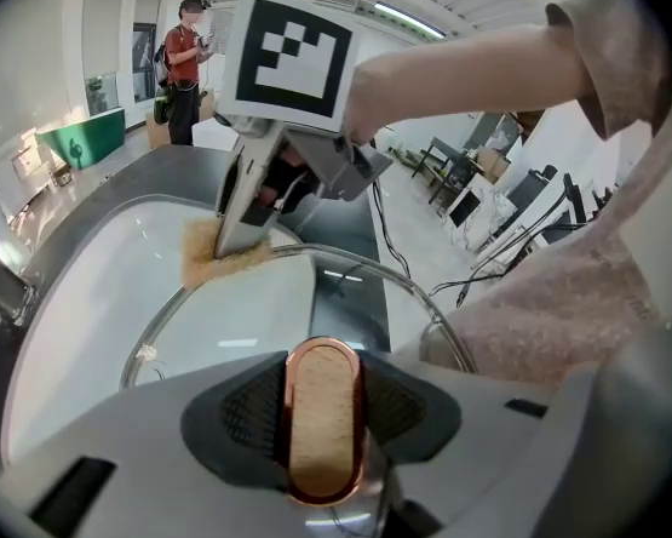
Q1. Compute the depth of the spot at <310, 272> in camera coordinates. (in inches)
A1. approx. 7.7 inches

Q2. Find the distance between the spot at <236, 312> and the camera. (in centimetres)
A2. approx. 14.6 centimetres

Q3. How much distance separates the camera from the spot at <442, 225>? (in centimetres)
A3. approx. 223.1 centimetres

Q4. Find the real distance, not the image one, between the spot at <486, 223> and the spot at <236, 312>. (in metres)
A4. approx. 2.526 metres

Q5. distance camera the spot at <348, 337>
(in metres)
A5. approx. 0.165 metres

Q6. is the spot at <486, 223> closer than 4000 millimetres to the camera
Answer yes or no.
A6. yes

